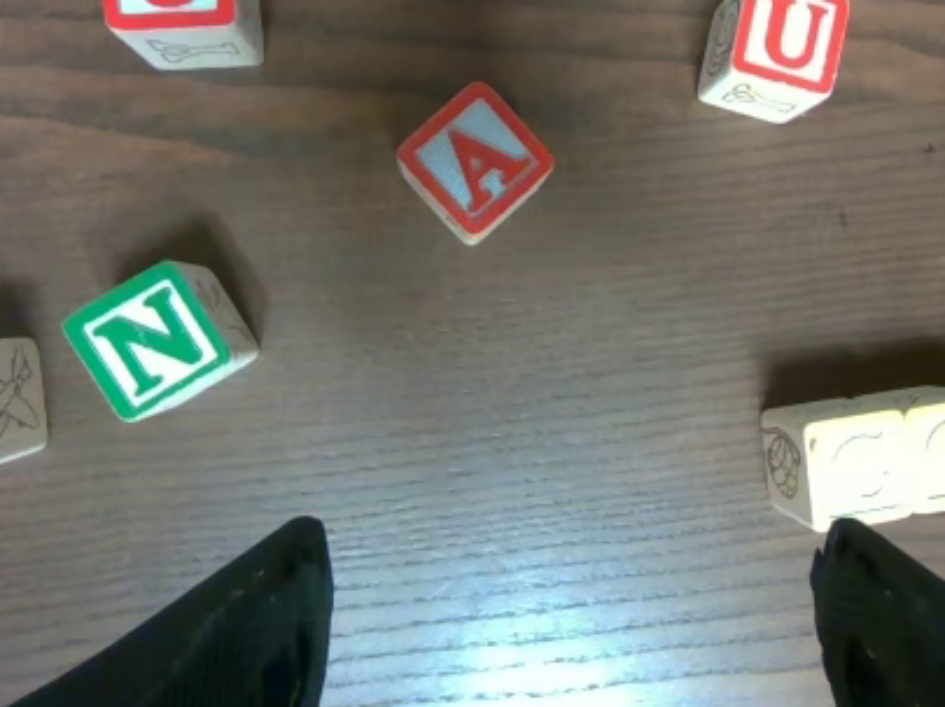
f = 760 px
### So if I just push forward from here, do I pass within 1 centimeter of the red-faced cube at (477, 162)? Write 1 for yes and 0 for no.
0

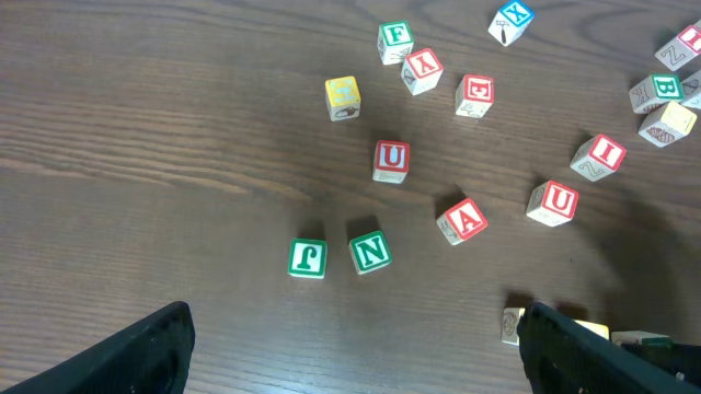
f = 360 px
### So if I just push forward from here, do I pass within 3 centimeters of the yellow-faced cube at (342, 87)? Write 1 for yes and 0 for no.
1

